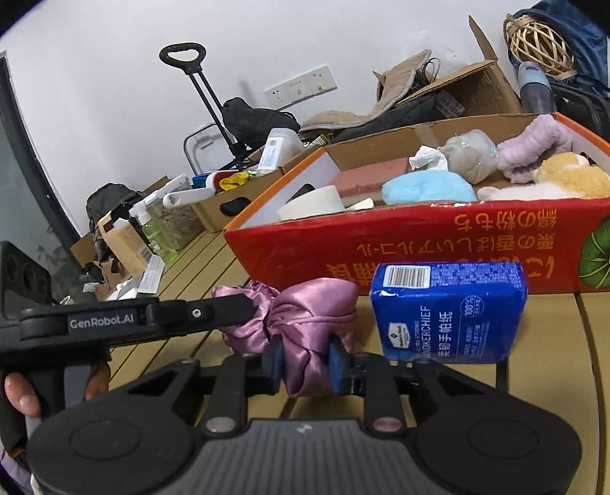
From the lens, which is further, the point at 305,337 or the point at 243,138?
the point at 243,138

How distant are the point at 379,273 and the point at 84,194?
1963 millimetres

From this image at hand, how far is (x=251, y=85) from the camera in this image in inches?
33.84

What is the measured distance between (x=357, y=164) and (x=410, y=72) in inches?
10.93

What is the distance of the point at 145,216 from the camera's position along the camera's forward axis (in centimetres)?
45.0

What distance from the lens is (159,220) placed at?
0.473m

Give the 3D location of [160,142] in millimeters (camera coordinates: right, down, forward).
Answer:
(-721, -658, 1161)

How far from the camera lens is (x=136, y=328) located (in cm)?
11.0

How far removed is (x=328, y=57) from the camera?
0.710 m

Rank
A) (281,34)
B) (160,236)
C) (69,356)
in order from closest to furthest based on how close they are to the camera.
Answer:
(69,356), (160,236), (281,34)

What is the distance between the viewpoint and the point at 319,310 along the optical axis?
14.0 cm

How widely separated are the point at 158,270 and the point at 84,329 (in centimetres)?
40.5

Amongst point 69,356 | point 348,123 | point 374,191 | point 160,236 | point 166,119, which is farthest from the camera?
point 166,119

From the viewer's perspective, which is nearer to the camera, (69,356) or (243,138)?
(69,356)

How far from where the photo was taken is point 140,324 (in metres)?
0.113

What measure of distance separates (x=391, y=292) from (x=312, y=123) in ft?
1.696

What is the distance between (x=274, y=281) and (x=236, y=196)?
236 mm

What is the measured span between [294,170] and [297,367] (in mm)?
250

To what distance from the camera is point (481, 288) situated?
0.343ft

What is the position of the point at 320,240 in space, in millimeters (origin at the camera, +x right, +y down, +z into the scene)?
(10, -22, 184)

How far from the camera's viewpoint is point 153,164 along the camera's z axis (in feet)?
4.167

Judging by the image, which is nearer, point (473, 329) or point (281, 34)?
point (473, 329)

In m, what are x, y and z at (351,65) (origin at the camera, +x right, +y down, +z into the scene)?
(0.143, -0.660, 0.705)
